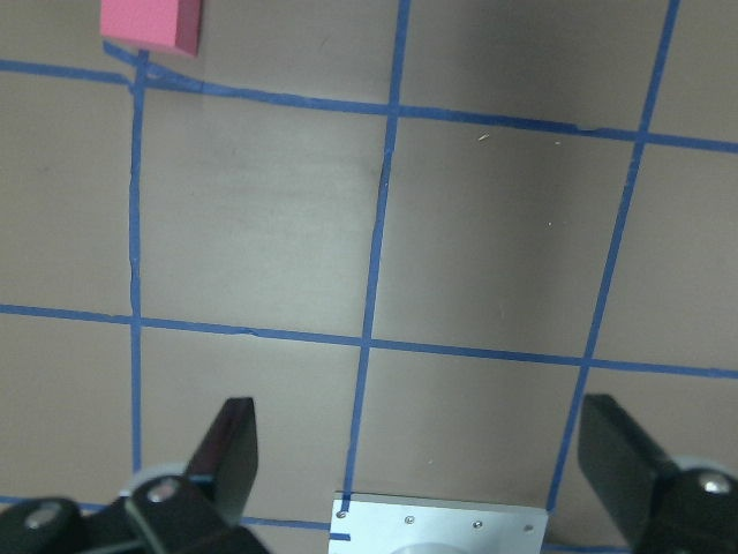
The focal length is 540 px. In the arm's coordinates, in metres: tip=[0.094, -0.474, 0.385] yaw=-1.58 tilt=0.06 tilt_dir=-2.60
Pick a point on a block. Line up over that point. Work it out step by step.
Block: at (163, 25)
Spot straight below the gripper: (387, 216)
Offset right in the image ~ -0.176 m
Offset up in the image ~ 0.164 m
Image right, in the arm's axes = (cos(yaw), sin(yaw)) = (cos(-1.58), sin(-1.58)) = (-0.009, -1.000)
Image up, in the arm's axes = (-sin(yaw), cos(yaw)) = (1.000, -0.009)
Move = offset right * image right + offset up * image up = -0.176 * (-0.009, -1.000) + 0.164 * (1.000, -0.009) = (0.166, 0.175) m
Goal = tip + move = (0.094, -0.474) + (0.166, 0.175) = (0.260, -0.299) m
Length of the move = sqrt(0.166**2 + 0.175**2) = 0.241 m
Lined up to begin with (within 0.02 m)? 0.241 >= 0.02, so no
